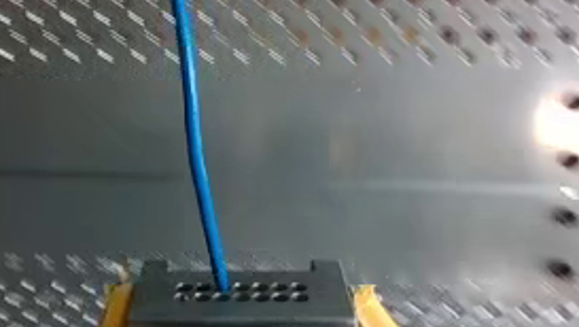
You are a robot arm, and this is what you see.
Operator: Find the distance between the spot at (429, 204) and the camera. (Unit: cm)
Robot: 37.3 cm
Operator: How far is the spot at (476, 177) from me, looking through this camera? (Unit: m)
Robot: 0.370 m
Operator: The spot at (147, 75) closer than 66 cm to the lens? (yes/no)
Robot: yes
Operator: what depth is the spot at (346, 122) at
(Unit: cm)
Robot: 36.9 cm
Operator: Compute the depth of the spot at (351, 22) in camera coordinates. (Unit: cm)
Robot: 36.2 cm
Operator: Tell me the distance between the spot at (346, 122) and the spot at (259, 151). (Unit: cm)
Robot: 5.2 cm
